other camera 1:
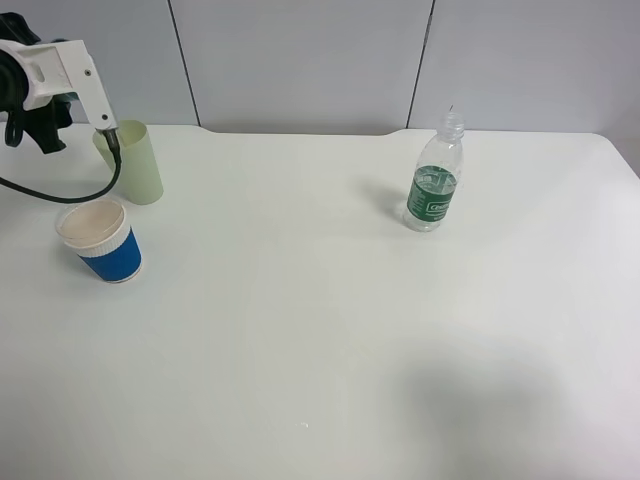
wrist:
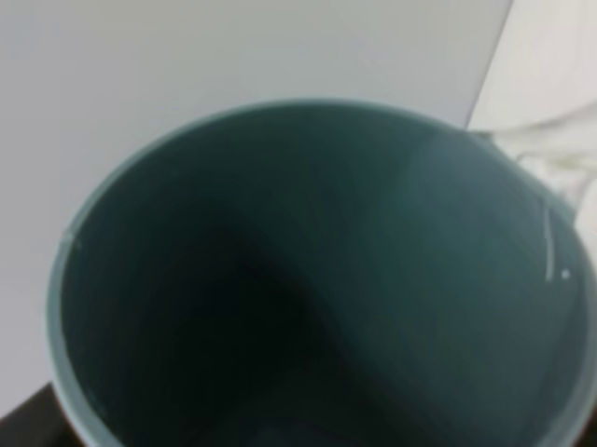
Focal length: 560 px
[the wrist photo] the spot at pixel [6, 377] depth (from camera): 29.5 cm.
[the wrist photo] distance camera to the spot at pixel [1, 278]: 30.0 cm.
